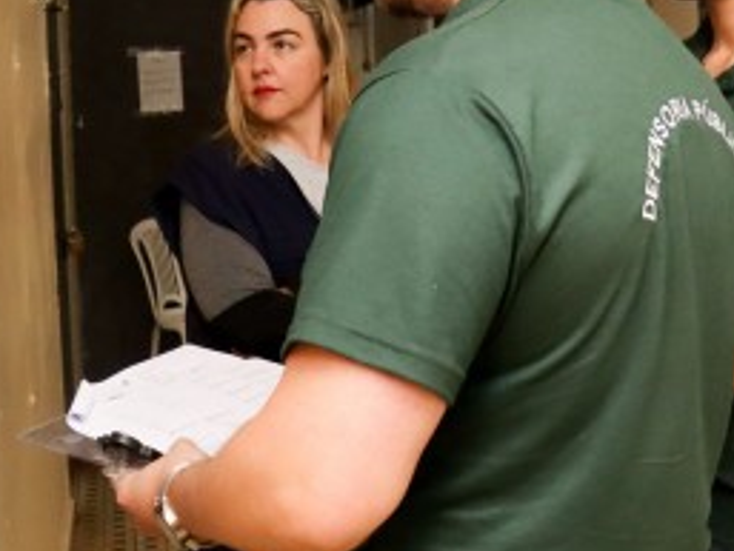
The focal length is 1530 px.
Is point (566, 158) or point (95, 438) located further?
point (95, 438)

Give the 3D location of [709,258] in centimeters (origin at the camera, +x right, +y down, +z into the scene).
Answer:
(26, -1, 113)

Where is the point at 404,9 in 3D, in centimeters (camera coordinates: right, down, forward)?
(3, -21, 122)

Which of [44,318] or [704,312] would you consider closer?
[704,312]

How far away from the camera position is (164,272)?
276 cm

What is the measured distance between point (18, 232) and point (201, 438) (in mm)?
1465

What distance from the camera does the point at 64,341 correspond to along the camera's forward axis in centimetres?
481

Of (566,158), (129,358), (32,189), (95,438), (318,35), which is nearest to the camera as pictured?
(566,158)

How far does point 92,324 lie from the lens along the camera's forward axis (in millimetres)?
5348

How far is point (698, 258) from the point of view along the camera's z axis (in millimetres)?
1117

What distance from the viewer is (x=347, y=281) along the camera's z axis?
0.98 metres

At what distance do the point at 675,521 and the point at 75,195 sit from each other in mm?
4408

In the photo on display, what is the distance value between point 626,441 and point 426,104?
28cm

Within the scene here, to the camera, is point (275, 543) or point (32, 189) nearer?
point (275, 543)

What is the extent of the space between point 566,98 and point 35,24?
2676mm

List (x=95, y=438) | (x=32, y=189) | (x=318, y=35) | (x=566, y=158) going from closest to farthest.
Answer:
(x=566, y=158) → (x=95, y=438) → (x=318, y=35) → (x=32, y=189)

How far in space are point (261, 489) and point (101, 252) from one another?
4427 millimetres

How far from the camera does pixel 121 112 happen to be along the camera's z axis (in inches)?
212

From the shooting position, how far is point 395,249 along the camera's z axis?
0.97m

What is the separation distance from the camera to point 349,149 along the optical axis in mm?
1018

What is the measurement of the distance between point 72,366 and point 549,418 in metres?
4.21

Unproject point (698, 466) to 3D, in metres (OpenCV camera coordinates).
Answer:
(0.25, 0.15, 1.16)

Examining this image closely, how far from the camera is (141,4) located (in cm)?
540
